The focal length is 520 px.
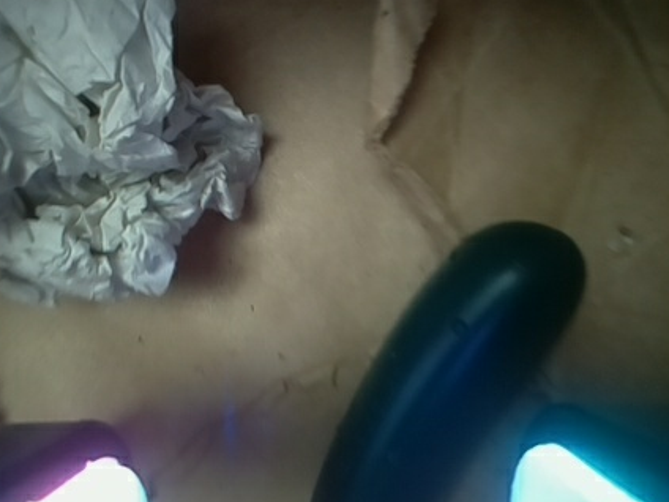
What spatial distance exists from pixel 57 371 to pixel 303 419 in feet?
0.165

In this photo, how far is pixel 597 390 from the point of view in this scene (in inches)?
3.75

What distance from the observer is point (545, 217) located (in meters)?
0.096

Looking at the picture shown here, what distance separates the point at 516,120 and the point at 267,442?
0.249ft

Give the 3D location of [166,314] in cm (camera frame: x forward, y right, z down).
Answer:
(10.0, -3.3, 1.2)

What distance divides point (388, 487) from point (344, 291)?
0.117ft

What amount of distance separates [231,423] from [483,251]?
57 mm

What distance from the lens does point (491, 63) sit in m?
0.094

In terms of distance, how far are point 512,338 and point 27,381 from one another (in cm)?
9.2

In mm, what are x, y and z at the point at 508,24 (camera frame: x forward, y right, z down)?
(93, 31, -40)

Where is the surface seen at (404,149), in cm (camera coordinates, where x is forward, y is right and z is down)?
(9.6, 1.3, -1.8)

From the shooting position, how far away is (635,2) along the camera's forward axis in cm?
9.1

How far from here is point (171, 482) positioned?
99mm

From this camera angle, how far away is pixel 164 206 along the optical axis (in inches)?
3.32

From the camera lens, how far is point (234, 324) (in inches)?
3.93

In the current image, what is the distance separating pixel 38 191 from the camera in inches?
3.27

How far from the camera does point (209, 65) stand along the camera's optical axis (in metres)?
0.098
